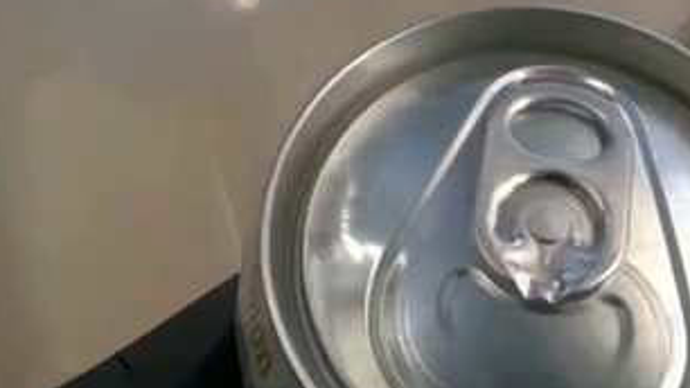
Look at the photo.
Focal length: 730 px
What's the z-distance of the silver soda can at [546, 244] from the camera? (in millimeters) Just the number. 72
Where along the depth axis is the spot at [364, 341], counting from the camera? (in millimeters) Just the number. 71
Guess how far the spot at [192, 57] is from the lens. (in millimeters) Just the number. 239
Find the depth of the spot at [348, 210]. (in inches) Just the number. 3.1
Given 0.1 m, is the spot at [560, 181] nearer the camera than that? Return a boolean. True
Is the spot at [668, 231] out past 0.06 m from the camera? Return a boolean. True
